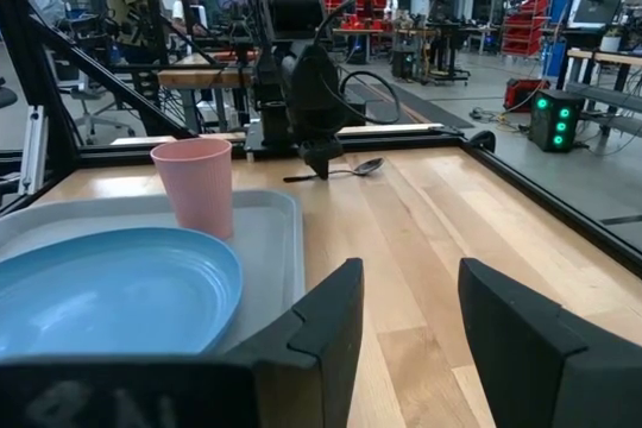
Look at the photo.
**Considering only the image's vertical axis, to reach the cup, which way does the plate at (130, 290) need to move?
(A) up
(B) down**
(A) up

**Which sideways direction is away from the cup for the gripper, left or right?
(A) right
(B) left**
(A) right

**Which lateral direction should the end effector move to line up with the plate at (130, 290)?
(A) right
(B) left**
(B) left

**would the gripper's fingertips end up short of the plate at (130, 290) after going 11 centimetres forward?
(A) No
(B) Yes**
(B) Yes

